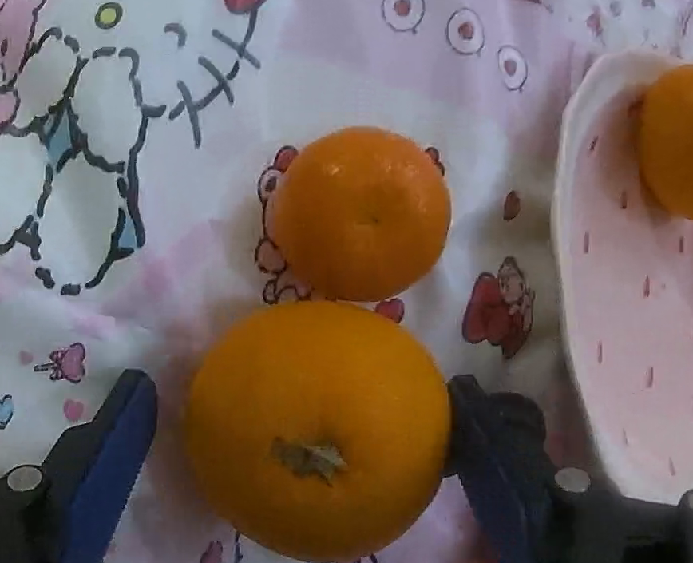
[request] Compute the depth of the large orange seen at (318, 430) in camera coordinates. No need to be exact.
[reply] around 9 cm
[request] How far from the large orange seen at (318, 430) is the pink plate seen at (670, 349)? No need to be exact.
[reply] around 17 cm
[request] please estimate depth for the pink plate seen at (670, 349)
No need to be exact.
[reply] around 18 cm
[request] Can you tell how far point (74, 539) is from the camera? No need to be exact.
[reply] around 6 cm
[request] need distance point (537, 307) to point (250, 513)
No need to be exact.
[reply] around 11 cm
[request] Is point (221, 77) more than 20 cm from where the picture was taken?
[reply] nope
